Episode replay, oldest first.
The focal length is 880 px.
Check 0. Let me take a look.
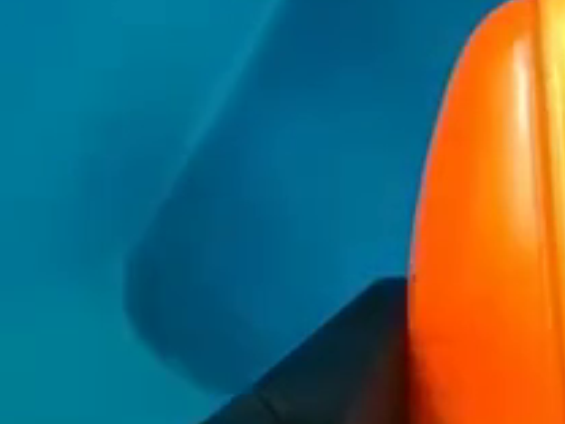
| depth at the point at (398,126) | 16 cm. |
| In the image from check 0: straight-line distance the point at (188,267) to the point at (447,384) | 9 cm. |
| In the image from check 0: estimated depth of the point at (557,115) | 8 cm. |
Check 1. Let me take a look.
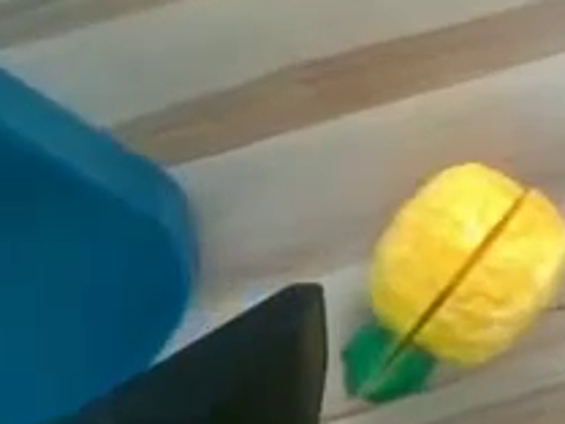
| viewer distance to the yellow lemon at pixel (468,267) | 22 cm. |
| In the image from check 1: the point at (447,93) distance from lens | 26 cm. |
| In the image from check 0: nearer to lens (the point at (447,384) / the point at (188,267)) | The point at (447,384). |
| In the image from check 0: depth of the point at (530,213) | 8 cm. |
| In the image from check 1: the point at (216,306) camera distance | 28 cm. |
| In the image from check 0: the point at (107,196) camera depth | 15 cm. |
